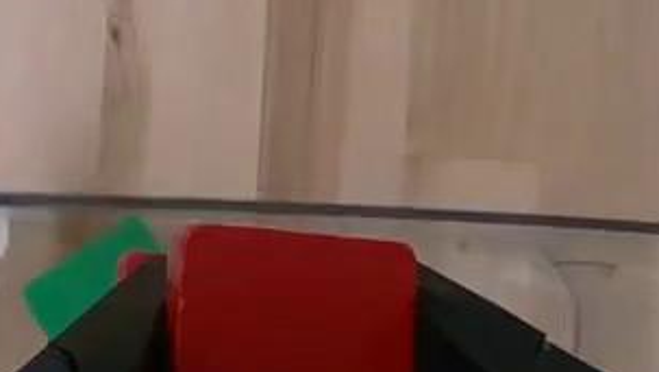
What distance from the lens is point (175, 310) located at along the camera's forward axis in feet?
0.268

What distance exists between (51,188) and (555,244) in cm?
16.5

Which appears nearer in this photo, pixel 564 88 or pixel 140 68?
pixel 140 68

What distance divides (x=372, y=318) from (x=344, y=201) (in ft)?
0.458

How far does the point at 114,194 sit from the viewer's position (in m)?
0.198

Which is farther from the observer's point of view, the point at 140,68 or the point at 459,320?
the point at 140,68

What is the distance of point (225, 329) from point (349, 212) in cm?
14.6

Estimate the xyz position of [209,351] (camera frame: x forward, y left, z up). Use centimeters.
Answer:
(7.9, 1.4, -1.9)

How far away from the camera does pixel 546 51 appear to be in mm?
249

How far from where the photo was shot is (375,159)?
0.746 ft

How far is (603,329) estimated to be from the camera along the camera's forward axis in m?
0.260

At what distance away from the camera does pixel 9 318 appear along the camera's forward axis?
0.616ft

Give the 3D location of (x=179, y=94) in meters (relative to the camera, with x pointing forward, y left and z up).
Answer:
(0.204, 0.044, 0.027)

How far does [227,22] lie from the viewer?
8.21 inches

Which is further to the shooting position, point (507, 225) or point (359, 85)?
point (507, 225)

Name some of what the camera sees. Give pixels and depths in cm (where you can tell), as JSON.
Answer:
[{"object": "green block", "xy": [83, 279]}, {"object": "red block", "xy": [290, 360], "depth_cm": 8.1}]

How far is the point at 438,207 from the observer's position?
23.6 centimetres

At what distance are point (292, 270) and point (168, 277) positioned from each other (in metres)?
0.019
